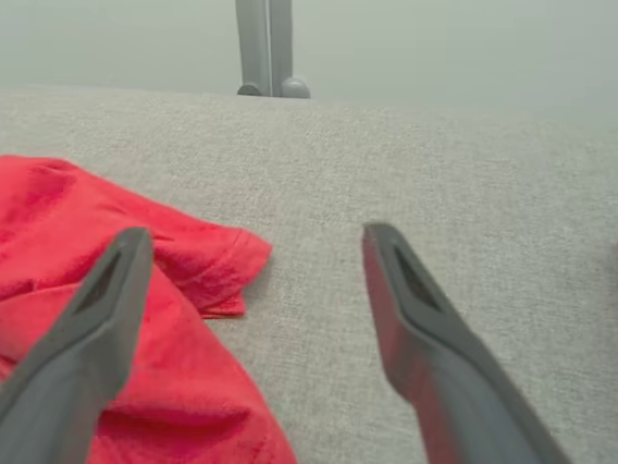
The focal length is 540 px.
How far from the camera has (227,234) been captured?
0.812ft

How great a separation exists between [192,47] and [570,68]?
1.556 ft

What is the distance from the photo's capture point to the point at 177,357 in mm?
181

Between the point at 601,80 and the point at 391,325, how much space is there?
68.8cm

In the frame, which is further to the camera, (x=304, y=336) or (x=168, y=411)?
(x=304, y=336)

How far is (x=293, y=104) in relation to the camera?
1.386 ft

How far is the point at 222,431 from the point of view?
0.178 metres

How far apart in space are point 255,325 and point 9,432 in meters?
0.172

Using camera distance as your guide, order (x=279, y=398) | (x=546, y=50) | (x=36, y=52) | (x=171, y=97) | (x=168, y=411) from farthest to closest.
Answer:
(x=36, y=52)
(x=546, y=50)
(x=171, y=97)
(x=279, y=398)
(x=168, y=411)

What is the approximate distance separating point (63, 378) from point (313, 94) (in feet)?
2.316

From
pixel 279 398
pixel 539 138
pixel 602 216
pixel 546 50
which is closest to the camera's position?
pixel 279 398

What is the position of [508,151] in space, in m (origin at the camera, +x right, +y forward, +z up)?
(0.123, 0.352, 0.050)

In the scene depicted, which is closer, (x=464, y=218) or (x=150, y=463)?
(x=150, y=463)

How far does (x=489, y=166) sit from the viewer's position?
0.338m

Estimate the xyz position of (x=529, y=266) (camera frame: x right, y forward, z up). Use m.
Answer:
(0.101, 0.267, -0.016)

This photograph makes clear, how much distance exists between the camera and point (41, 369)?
7.4cm

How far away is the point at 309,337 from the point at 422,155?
16.3 centimetres

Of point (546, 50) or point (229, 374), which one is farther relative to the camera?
point (546, 50)

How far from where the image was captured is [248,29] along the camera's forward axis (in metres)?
0.693

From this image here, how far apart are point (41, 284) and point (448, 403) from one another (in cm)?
15.7

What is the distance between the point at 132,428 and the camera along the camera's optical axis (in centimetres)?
18.0

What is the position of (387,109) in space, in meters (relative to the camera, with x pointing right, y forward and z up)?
(0.058, 0.408, 0.091)

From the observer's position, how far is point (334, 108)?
414mm
